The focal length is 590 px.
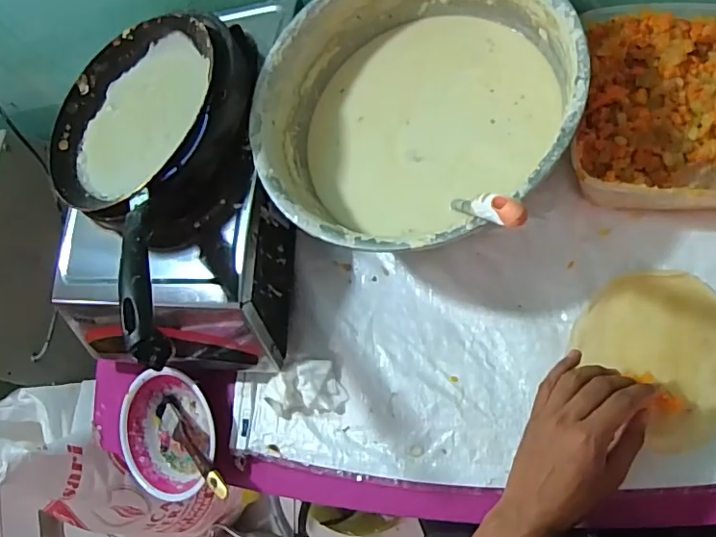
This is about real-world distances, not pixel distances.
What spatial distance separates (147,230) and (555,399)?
0.345 metres

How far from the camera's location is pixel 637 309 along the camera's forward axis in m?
0.493

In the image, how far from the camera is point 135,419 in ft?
2.104

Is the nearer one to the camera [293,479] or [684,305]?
[684,305]

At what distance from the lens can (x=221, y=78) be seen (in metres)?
0.526

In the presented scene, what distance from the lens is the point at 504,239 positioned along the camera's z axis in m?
0.560

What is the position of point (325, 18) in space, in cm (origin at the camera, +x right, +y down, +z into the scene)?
(-4.8, -25.3, 58.2)

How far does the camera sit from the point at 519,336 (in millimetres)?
526

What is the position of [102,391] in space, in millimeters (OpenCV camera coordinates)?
(-343, 154, 704)

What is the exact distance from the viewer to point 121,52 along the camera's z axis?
60.2 cm

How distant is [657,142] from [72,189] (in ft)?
1.933

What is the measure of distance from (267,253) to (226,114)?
0.441 ft

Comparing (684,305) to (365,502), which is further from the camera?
(365,502)

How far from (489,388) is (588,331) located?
0.344 feet

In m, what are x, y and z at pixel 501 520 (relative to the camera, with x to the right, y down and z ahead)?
(0.094, 0.189, 0.407)

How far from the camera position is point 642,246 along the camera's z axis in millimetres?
503

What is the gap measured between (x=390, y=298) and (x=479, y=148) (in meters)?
0.168

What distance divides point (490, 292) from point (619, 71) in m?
0.256

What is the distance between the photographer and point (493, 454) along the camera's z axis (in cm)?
50.8

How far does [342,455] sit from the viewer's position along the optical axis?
556 millimetres
